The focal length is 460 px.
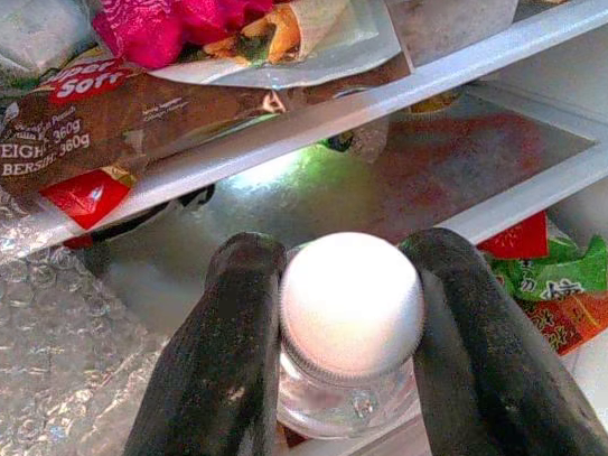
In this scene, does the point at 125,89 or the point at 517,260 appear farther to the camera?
the point at 517,260

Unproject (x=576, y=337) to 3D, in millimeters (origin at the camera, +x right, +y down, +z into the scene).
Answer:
(306, 124, 501)

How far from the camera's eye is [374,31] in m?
0.20

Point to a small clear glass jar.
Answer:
(345, 391)

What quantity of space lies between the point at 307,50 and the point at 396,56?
40mm

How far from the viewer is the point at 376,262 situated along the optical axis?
8.4 centimetres

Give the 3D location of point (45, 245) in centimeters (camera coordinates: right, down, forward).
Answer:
(-10.9, 0.8, 19.2)

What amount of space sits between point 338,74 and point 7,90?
0.19 m

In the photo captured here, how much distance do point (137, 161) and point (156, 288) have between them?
26.9 centimetres

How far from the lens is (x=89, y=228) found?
0.665 ft

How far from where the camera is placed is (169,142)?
198 mm

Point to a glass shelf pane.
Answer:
(442, 167)

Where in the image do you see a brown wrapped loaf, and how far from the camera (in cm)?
(118,128), 19.7 cm

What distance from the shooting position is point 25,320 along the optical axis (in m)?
0.17

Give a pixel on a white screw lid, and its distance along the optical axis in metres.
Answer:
(352,300), 0.081 metres

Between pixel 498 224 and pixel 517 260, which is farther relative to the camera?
pixel 517 260

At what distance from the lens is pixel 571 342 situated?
0.50 metres

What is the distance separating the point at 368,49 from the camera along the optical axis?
0.20 m

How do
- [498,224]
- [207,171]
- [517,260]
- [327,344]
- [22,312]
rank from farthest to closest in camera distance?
[517,260], [498,224], [207,171], [22,312], [327,344]

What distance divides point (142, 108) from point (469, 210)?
0.31 m

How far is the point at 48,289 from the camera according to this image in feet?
0.60

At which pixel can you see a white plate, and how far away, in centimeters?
(320,49), 20.4 centimeters
